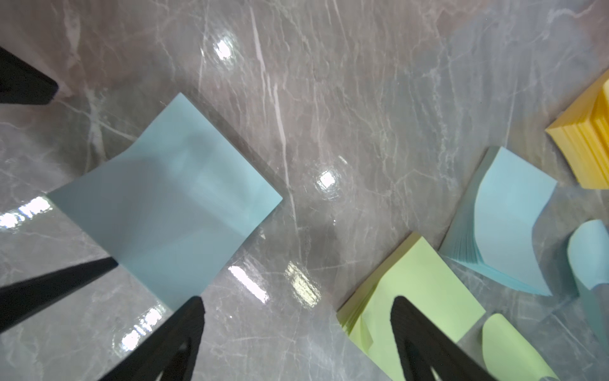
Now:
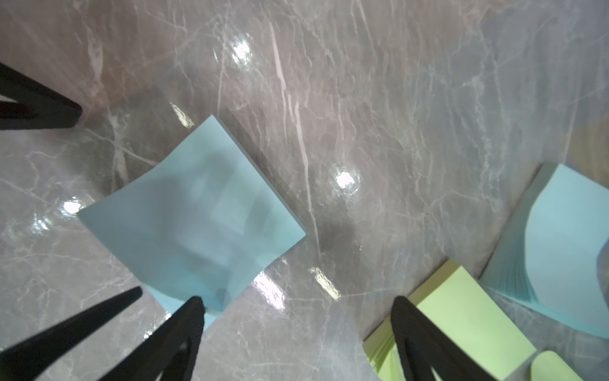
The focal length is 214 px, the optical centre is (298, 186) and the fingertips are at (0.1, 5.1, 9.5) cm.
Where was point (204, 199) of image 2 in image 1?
[183, 176]
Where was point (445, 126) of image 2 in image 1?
[408, 112]
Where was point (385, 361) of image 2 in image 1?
[355, 325]
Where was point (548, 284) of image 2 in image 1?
[495, 253]
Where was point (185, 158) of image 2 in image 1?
[164, 137]
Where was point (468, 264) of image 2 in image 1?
[429, 236]
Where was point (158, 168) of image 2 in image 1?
[136, 145]
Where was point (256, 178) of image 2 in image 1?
[236, 155]
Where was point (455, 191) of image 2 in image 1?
[417, 170]
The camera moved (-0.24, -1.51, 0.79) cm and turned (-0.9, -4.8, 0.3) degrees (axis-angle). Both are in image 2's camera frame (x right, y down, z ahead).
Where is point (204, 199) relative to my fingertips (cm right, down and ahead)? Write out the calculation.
Match in image 1: (183, 176)
Lens distortion: small
With the camera's turn undone = (183, 176) rotated by (0.9, 4.8, -0.3) degrees = (205, 174)
Shift in y = 174 - 199 = -25 px
Pixels from centre = 174 - 186 = -12 px
Depth = (focal length * move down - pixels from centre * move ahead) / shift = (214 * (-1.51) - (-12) * 0.79) / (-25) = (-323.14 - (-9.48)) / (-25) = -313.66 / (-25) = 12.5 cm
Right of the camera = (x - centre x) * depth / focal length = (204 - 298) * 12.5 / 214 = -5.5 cm
Down from the camera = (y - centre y) * depth / focal length = (199 - 186) * 12.5 / 214 = 0.8 cm
Offset = (right, down, depth) - fingertips = (-5.5, 0.8, 12.5) - (0.1, 5.1, 9.5) = (-5.6, -4.3, 3.0) cm
If I closed now, would that point be between the fingertips? no
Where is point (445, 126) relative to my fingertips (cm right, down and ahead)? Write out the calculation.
Match in image 1: (408, 112)
Lens distortion: small
With the camera's turn undone = (408, 112) rotated by (0.9, 4.8, -0.3) degrees = (432, 104)
Shift in y = 104 - 126 = -22 px
Pixels from centre = 104 - 186 = -82 px
Depth = (focal length * move down - pixels from centre * move ahead) / shift = (214 * (-1.51) - (-82) * 0.79) / (-22) = (-323.14 - (-64.78)) / (-22) = -258.36 / (-22) = 11.7 cm
Right of the camera ≈ 8.1 cm
Down from the camera ≈ -3.0 cm
Offset = (right, down, depth) - fingertips = (8.1, -3.0, 11.7) - (0.1, 5.1, 9.5) = (8.0, -8.1, 2.2) cm
If I closed now, would that point be between the fingertips? no
